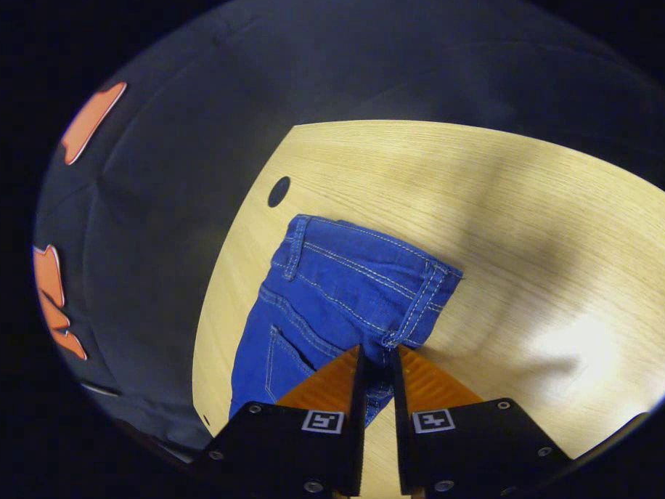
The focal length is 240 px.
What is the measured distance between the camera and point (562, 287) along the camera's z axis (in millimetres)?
76

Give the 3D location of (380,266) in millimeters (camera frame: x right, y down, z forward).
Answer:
(30, 12, 144)

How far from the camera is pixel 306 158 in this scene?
31.4 cm

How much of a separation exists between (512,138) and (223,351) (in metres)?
0.481

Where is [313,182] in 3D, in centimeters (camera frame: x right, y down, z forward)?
(-2.5, -9.2, 27.3)

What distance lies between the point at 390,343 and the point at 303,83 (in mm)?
481

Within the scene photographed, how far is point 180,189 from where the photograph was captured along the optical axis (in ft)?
1.086

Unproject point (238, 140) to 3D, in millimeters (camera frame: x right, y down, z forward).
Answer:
(-181, -222, 357)

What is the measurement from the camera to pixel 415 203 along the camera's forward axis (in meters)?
0.163

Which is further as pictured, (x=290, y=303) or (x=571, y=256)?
(x=290, y=303)

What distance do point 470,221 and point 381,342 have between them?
10.4 centimetres

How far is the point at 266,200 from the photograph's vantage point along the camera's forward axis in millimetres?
356

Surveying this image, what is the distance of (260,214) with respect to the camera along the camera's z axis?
1.164 feet

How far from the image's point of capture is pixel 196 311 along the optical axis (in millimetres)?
473

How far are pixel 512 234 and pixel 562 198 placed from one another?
47mm

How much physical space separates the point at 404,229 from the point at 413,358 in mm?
102

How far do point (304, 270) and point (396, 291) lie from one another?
8.5 cm

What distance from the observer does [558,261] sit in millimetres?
81

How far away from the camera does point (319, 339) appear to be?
0.165 metres

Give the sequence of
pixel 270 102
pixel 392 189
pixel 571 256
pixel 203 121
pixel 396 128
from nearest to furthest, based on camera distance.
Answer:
pixel 571 256, pixel 392 189, pixel 396 128, pixel 203 121, pixel 270 102

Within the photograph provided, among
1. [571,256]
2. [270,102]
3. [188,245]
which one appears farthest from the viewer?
[188,245]

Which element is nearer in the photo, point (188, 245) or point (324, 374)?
point (324, 374)

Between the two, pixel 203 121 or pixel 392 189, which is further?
pixel 203 121
